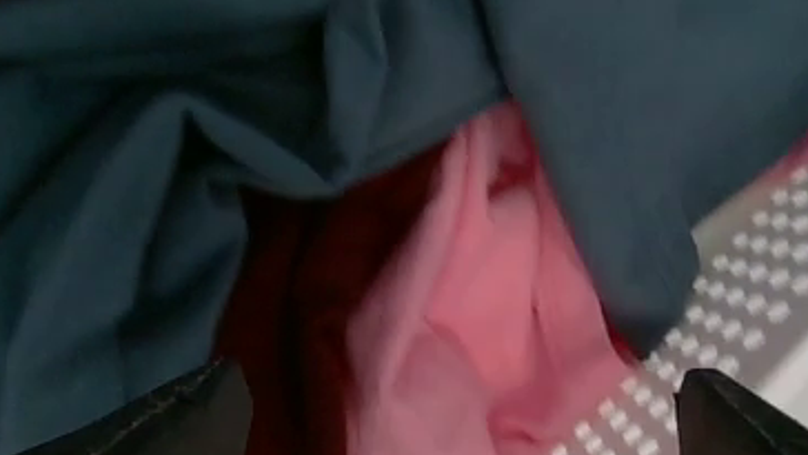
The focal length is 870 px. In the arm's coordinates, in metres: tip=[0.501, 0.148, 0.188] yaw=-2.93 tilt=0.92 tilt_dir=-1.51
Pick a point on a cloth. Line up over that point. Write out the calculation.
Cloth: pixel (482, 345)
Spot straight below the gripper: (396, 352)
Offset right in the picture ≈ 0.029 m
Offset up in the picture ≈ 0.001 m
Picture right, in the arm's axes = (cos(yaw), sin(yaw)) = (cos(-2.93), sin(-2.93)) = (-0.978, -0.210)
Picture up, in the arm's axes = (-sin(yaw), cos(yaw)) = (0.210, -0.978)
Move = offset right × picture right + offset up × picture up = 0.029 × (-0.978, -0.210) + 0.001 × (0.210, -0.978) = (-0.028, -0.007) m
New position = tip + move = (0.501, 0.148) + (-0.028, -0.007) = (0.473, 0.141) m
Distance to move = √((-0.028)² + (-0.007)²) = 0.029 m
Lined up before moving (within 0.02 m)? 0.029 ≥ 0.02, so no
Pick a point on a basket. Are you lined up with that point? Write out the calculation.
Basket: pixel (802, 256)
Spot straight below the gripper: (396, 352)
Offset right in the picture ≈ 0.128 m
Offset up in the picture ≈ 0.030 m
Picture right, in the arm's axes = (cos(yaw), sin(yaw)) = (cos(-2.93), sin(-2.93)) = (-0.978, -0.210)
Picture up, in the arm's axes = (-sin(yaw), cos(yaw)) = (0.210, -0.978)
Move = offset right × picture right + offset up × picture up = 0.128 × (-0.978, -0.210) + 0.030 × (0.210, -0.978) = (-0.119, -0.056) m
New position = tip + move = (0.501, 0.148) + (-0.119, -0.056) = (0.382, 0.092) m
Distance to move = √((-0.119)² + (-0.056)²) = 0.132 m
Lined up (within 0.02 m)? 0.132 ≥ 0.02, so no
